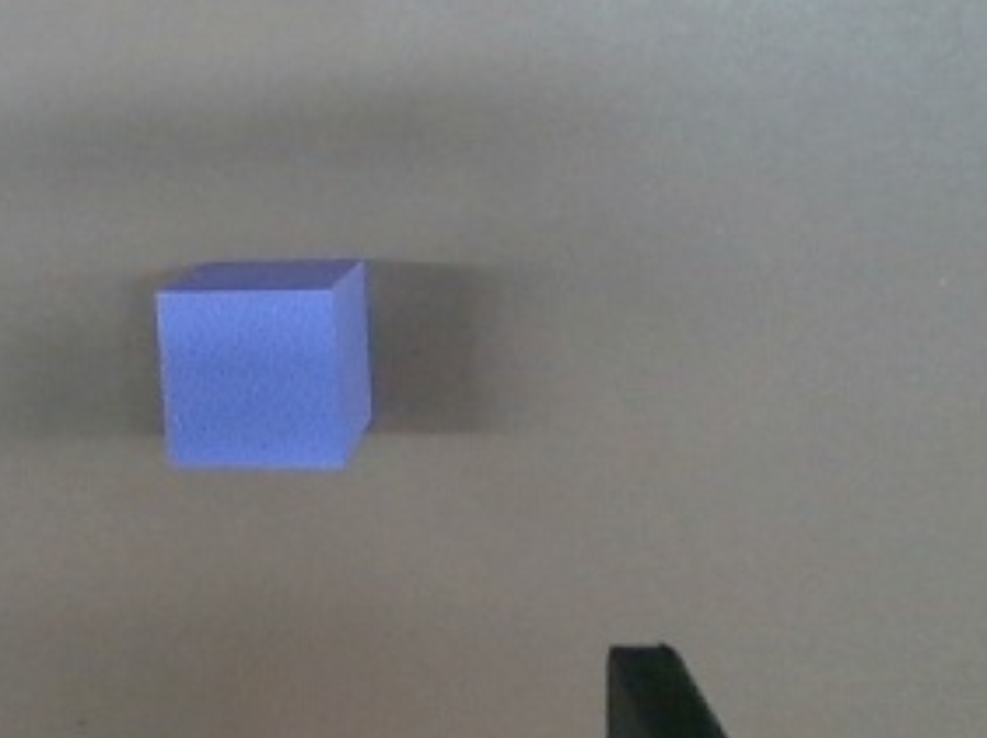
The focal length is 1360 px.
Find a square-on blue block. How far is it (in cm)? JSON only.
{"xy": [264, 337], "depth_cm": 44.1}
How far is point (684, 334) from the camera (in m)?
0.472
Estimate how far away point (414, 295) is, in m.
0.490
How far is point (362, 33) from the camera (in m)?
0.482
